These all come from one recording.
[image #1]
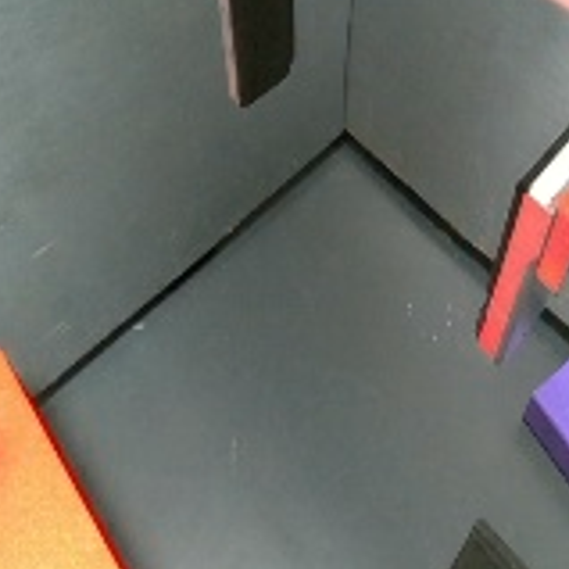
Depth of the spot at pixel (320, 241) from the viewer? 37.2 cm
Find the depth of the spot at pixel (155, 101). 34.6 cm
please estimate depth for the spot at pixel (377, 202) 38.6 cm
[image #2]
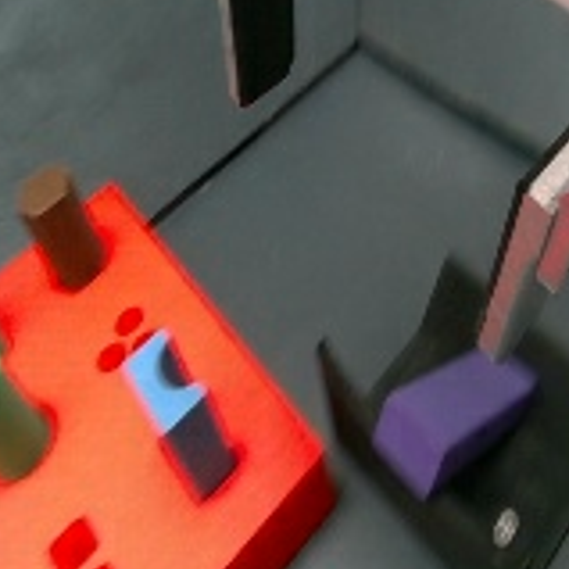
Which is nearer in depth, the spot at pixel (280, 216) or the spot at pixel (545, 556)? the spot at pixel (545, 556)
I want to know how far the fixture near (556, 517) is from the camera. 27.7 cm
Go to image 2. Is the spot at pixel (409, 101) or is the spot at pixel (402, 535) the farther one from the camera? the spot at pixel (409, 101)
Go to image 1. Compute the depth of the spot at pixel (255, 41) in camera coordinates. 17.7 cm
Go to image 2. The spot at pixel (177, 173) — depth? 45.5 cm
